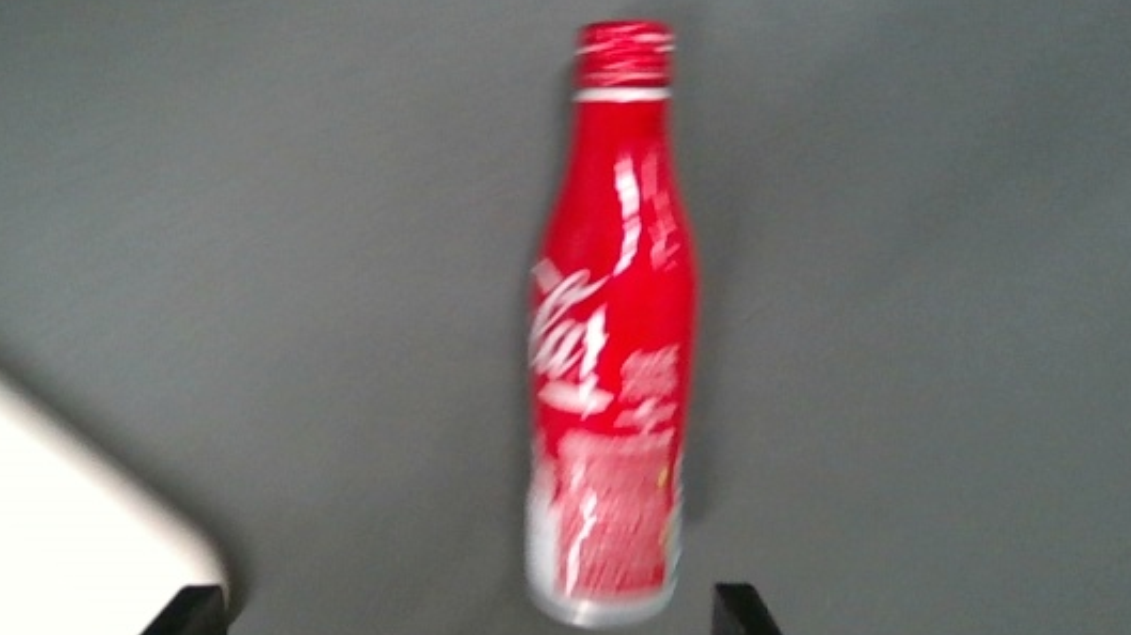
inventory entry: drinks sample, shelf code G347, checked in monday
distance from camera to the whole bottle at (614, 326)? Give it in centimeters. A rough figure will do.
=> 23 centimetres
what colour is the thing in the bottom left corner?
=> it's white.
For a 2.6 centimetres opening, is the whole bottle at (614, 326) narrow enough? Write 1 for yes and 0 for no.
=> 0
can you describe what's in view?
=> a red bottle with white lettering lies on a plain grey surface, looking a bit blurry. part of a white object with a rounded corner pokes in at the lower left. two dark gripper tips show along the bottom edge.
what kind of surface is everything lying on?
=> a plain dark grey surface
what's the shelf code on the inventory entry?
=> G347
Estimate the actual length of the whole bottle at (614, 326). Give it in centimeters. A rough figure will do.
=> 18 centimetres
